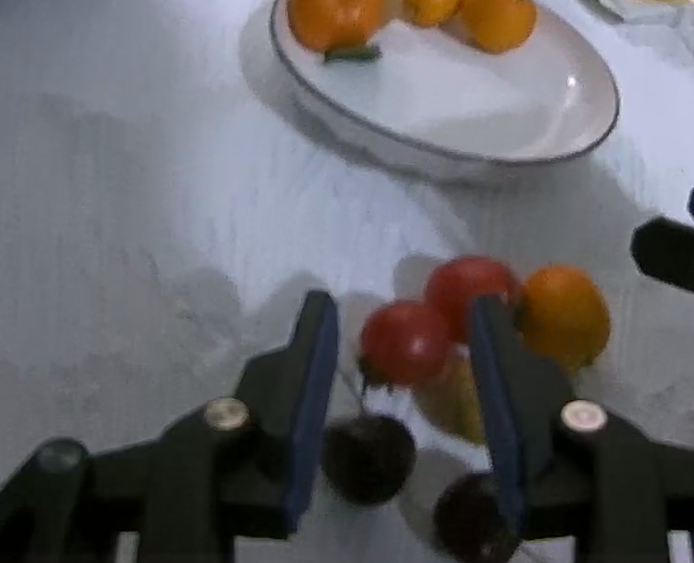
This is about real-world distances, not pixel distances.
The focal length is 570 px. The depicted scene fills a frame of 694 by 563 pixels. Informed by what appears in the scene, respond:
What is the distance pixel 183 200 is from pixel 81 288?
0.052 metres

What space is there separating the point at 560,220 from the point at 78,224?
19.3cm

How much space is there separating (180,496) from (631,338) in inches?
7.21

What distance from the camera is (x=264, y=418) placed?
0.088m

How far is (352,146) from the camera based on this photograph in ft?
0.767

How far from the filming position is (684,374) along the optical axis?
190 mm

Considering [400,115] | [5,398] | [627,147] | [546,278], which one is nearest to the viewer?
[5,398]

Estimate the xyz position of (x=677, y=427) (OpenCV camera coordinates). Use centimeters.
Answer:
(11.7, 6.0, 17.7)

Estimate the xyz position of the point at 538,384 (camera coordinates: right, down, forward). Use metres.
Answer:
(0.031, 0.018, 0.090)

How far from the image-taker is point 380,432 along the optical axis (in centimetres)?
14.4

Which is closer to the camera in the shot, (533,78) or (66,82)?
(66,82)

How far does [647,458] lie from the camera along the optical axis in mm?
69

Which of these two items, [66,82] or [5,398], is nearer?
[5,398]

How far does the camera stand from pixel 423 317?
165mm

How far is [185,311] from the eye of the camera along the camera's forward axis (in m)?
0.176

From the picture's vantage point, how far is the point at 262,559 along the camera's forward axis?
5.41 inches

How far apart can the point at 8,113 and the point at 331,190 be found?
0.147m

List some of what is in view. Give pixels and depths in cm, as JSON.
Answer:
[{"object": "white plate", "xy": [494, 121], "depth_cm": 25.2}]
